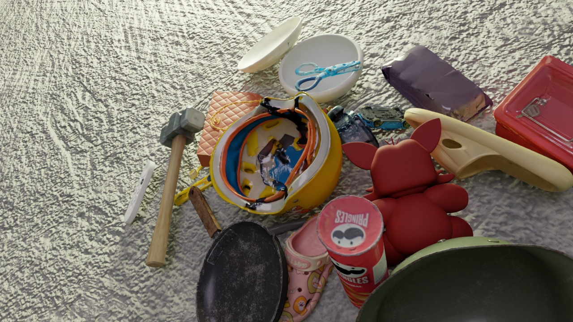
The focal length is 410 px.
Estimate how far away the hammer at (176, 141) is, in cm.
80.8
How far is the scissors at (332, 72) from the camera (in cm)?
79.8
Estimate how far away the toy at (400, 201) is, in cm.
61.7
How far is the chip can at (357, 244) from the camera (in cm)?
53.8
